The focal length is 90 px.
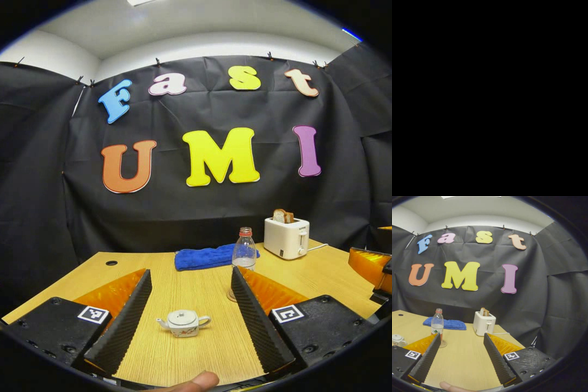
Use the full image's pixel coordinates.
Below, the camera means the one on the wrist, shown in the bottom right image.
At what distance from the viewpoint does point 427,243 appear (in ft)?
2.529

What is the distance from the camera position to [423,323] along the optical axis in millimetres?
470

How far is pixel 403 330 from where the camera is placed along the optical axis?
290 mm

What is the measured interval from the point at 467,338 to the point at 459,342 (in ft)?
0.247

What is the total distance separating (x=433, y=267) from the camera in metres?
0.752

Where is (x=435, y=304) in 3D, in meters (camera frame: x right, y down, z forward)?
(-0.525, 0.120, 0.717)

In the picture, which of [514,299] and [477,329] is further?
[514,299]

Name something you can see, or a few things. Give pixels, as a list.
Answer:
- water bottle (437, 326)

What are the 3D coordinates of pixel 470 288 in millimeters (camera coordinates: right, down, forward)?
(-174, -62, 761)

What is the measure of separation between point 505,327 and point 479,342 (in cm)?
39.0

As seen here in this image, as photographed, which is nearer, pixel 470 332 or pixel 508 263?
pixel 470 332

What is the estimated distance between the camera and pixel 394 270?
57.9 centimetres

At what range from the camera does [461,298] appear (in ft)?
2.471

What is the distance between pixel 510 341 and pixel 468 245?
1.075 metres

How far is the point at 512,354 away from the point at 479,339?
19.86 inches

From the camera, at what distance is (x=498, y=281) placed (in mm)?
765

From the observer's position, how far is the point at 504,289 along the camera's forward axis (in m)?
0.761

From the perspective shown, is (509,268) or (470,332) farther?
(509,268)
